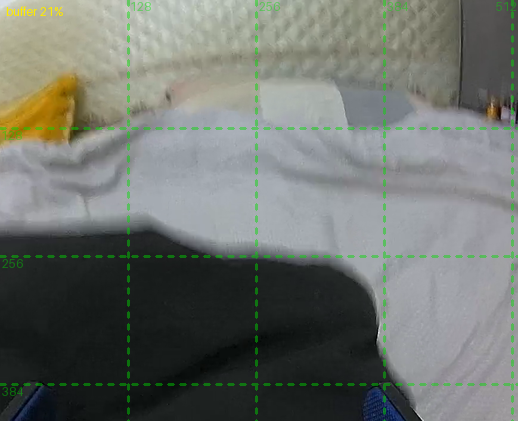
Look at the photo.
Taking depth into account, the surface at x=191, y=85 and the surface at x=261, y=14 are 28cm apart.
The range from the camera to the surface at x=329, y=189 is 48cm.
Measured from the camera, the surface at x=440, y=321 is 29cm away.
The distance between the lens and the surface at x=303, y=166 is 52cm.
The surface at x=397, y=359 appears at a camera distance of 26cm.
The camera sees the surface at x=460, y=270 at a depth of 34cm.
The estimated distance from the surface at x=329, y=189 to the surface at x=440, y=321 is 24cm.
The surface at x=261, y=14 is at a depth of 89cm.
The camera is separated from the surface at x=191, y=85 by 90cm.
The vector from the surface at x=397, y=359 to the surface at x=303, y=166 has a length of 32cm.
